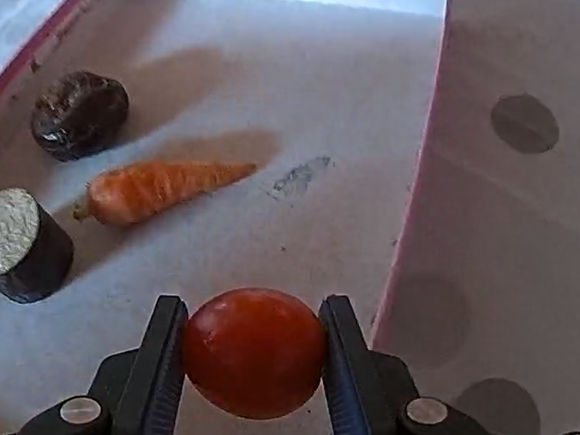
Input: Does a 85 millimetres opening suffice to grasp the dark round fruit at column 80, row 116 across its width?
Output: yes
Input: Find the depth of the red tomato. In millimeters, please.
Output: 100 millimetres
